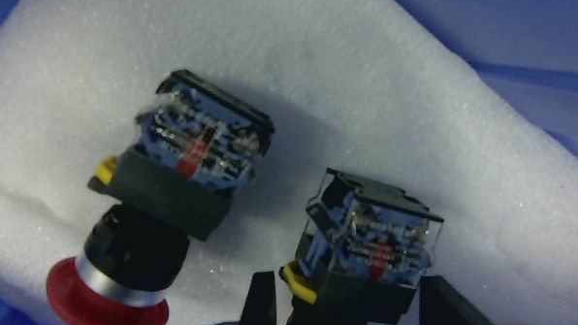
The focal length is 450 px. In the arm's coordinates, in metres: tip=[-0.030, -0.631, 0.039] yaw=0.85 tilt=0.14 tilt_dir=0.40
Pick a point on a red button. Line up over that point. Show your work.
Red button: pixel (179, 193)
Where the gripper would land: (347, 296)
Offset right in the picture ≈ -0.052 m
Offset up in the picture ≈ 0.047 m
Picture right, in the arm's axes = (cos(yaw), sin(yaw)) = (cos(0.85), sin(0.85)) = (0.660, 0.751)
Picture up, in the arm's axes = (-sin(yaw), cos(yaw)) = (-0.751, 0.660)
Move = offset right × picture right + offset up × picture up = -0.052 × (0.660, 0.751) + 0.047 × (-0.751, 0.660) = (-0.070, -0.008) m
New position = tip + move = (-0.030, -0.631) + (-0.070, -0.008) = (-0.100, -0.639) m
Distance to move = √((-0.070)² + (-0.008)²) = 0.070 m
Lined up already (within 0.02 m)? 0.070 ≥ 0.02, so no
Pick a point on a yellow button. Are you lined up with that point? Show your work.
Yellow button: pixel (300, 283)
Where the gripper would land: (347, 296)
Offset right in the picture ≈ -0.018 m
Offset up in the picture ≈ 0.013 m
Picture right, in the arm's axes = (cos(yaw), sin(yaw)) = (cos(0.85), sin(0.85)) = (0.660, 0.751)
Picture up, in the arm's axes = (-sin(yaw), cos(yaw)) = (-0.751, 0.660)
Move = offset right × picture right + offset up × picture up = -0.018 × (0.660, 0.751) + 0.013 × (-0.751, 0.660) = (-0.022, -0.005) m
New position = tip + move = (-0.030, -0.631) + (-0.022, -0.005) = (-0.052, -0.636) m
Distance to move = √((-0.022)² + (-0.005)²) = 0.023 m
Lined up (within 0.02 m)? 0.023 ≥ 0.02, so no
